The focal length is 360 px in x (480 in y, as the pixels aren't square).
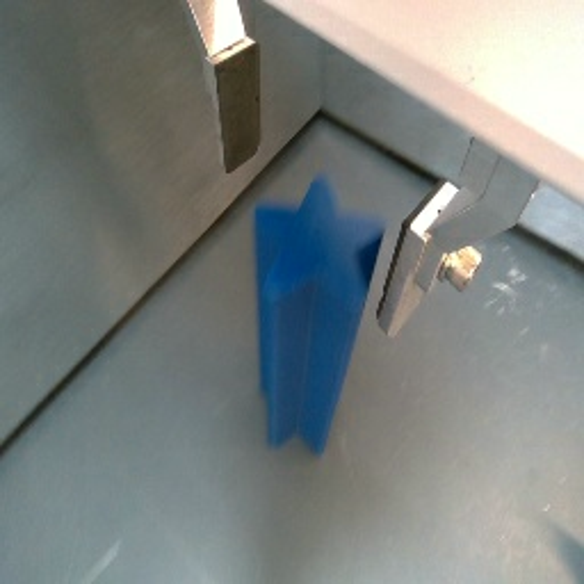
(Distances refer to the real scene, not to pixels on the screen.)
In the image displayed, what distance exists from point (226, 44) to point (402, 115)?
0.673 ft

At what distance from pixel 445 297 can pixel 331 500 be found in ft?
0.41

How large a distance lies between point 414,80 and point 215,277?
0.18 metres

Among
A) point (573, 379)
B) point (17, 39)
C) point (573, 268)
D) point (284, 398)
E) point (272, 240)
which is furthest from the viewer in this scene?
point (573, 268)

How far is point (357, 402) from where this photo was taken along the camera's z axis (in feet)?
0.64

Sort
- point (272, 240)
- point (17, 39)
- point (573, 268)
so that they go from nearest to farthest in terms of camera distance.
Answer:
point (272, 240), point (17, 39), point (573, 268)

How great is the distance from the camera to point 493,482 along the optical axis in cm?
17.8

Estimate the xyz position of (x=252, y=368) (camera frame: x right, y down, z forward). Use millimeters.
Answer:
(-19, 31, 203)

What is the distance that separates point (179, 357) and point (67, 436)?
0.205 feet

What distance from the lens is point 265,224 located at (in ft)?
0.38

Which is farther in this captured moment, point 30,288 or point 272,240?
point 30,288

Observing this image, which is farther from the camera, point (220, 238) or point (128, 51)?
point (220, 238)

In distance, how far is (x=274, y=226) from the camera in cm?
11.6

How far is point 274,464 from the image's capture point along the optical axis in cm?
17.9

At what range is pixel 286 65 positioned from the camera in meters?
0.27

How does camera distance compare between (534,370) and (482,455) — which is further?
(534,370)

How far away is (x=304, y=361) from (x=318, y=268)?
3.8 cm

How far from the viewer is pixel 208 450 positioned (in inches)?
7.13

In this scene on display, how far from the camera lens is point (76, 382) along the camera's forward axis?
196 millimetres

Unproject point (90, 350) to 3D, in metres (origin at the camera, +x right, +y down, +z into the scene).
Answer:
(-0.109, 0.023, 0.198)

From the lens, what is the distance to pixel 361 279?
109 mm

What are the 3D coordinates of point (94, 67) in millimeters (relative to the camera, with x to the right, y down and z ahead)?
(-106, -95, 196)

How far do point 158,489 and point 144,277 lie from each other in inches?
3.66
